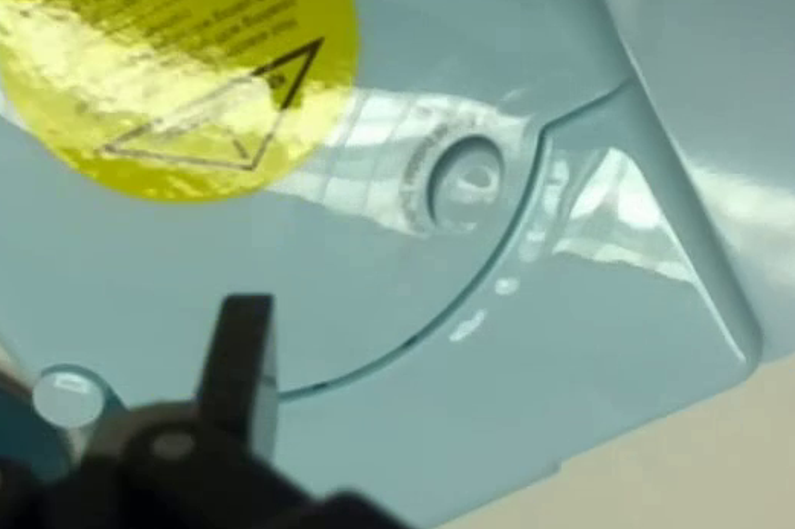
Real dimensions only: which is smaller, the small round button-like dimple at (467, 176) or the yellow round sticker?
small round button-like dimple
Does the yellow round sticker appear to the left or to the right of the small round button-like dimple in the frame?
left
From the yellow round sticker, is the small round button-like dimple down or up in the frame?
down
